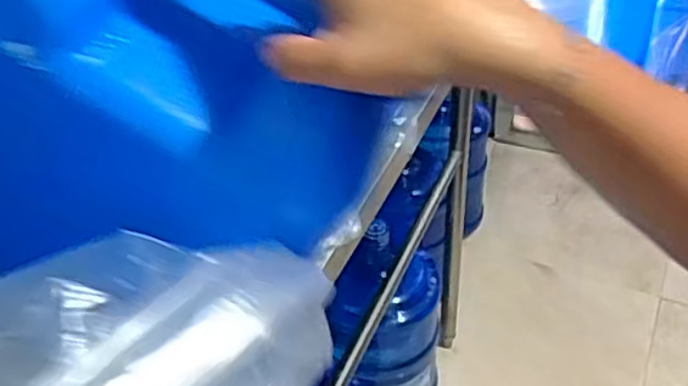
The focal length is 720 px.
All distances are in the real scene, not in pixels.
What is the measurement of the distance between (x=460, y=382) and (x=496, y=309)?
214 mm

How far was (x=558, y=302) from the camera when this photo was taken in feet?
6.008

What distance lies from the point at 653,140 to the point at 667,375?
5.028ft

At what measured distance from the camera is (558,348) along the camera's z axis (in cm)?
176.8

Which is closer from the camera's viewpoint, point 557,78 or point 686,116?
point 557,78

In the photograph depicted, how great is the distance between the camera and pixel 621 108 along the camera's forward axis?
345 mm

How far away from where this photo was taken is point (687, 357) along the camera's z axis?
1.711 m

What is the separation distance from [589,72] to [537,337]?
5.125ft

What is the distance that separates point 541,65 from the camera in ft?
1.054

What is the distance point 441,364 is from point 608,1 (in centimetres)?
142.2

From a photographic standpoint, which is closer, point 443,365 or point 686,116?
point 686,116

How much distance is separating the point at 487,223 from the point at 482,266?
4.43 inches

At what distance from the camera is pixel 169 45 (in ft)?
1.262

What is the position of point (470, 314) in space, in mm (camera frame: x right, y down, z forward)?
(310, 297, 1812)

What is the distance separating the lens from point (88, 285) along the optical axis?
0.984 feet

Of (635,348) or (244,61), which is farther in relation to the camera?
(635,348)

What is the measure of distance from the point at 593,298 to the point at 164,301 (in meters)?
1.683

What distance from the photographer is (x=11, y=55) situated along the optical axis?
35.4 centimetres

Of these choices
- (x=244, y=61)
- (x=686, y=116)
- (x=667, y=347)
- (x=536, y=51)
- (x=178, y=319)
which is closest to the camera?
(x=178, y=319)

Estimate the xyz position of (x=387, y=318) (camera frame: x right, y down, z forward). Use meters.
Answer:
(0.083, 0.239, 1.407)

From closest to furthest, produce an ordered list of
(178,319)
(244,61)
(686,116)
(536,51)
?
1. (178,319)
2. (536,51)
3. (686,116)
4. (244,61)

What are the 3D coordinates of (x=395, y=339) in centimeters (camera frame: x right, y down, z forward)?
(9.8, 28.2, 142.7)

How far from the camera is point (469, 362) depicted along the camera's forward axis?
1758 mm
